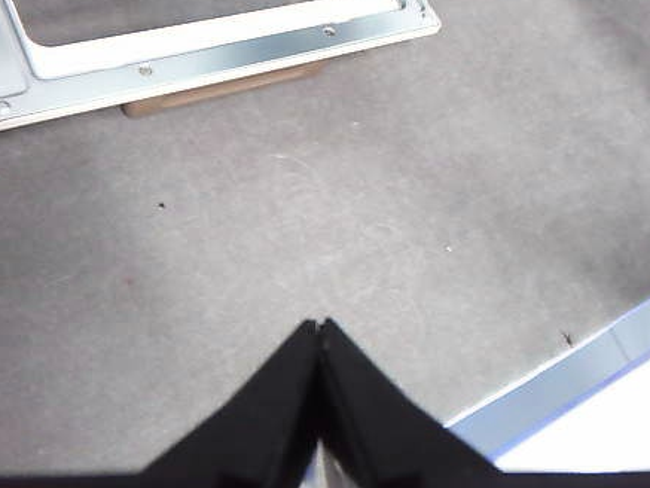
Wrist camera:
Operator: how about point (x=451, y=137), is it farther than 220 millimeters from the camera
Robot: yes
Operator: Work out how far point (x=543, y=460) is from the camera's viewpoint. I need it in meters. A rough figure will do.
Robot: 0.42
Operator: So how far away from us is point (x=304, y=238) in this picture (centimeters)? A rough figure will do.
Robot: 41
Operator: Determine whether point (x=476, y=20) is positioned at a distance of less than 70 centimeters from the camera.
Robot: yes
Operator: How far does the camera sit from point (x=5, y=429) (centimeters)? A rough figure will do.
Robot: 33
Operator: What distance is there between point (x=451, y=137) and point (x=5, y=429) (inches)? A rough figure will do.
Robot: 13
